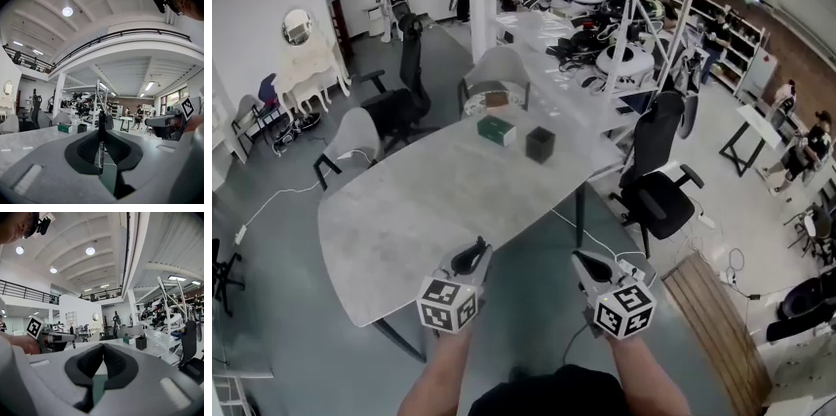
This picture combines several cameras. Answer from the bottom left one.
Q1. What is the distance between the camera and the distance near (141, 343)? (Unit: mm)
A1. 516mm, roughly.

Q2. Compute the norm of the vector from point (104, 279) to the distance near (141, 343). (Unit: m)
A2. Close to 8.211m.

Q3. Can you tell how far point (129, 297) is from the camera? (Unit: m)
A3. It's roughly 2.884m from the lens.

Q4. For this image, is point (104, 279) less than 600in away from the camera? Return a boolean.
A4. true

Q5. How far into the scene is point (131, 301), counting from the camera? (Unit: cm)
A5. Maybe 283.4cm.

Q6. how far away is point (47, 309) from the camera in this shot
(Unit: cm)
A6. Somewhere near 412.8cm.

